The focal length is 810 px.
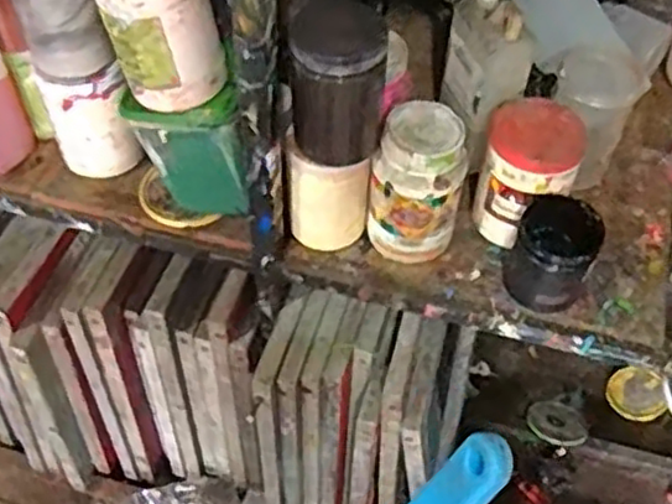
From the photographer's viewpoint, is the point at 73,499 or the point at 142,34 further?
the point at 73,499

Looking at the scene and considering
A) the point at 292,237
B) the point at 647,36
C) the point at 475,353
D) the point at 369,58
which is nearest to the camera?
the point at 369,58

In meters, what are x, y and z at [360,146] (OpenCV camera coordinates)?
(0.025, -0.104, 0.818)

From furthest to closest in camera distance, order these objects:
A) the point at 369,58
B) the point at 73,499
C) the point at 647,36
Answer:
1. the point at 73,499
2. the point at 647,36
3. the point at 369,58

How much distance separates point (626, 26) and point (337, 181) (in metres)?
0.467

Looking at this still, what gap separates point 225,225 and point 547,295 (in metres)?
0.366

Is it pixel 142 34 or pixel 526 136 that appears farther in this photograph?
pixel 526 136

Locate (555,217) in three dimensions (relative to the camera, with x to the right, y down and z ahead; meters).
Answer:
(0.232, -0.036, 0.854)

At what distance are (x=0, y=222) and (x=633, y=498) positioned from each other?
1.155m

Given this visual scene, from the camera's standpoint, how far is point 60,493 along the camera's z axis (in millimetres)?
1381

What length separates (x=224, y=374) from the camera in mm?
1103

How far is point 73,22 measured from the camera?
0.814 meters

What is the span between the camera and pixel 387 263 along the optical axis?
3.006 ft

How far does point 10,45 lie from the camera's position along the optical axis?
0.897 metres

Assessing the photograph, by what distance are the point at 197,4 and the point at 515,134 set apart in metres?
0.340

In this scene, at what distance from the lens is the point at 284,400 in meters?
0.984

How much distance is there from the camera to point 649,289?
90.4 cm

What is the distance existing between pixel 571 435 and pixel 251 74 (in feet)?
3.401

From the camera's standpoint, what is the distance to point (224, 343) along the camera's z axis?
40.92 inches

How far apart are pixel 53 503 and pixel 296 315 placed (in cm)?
68.4

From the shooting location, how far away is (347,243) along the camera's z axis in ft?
3.041

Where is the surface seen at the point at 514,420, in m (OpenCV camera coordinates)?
(0.337, 0.319, 1.504)
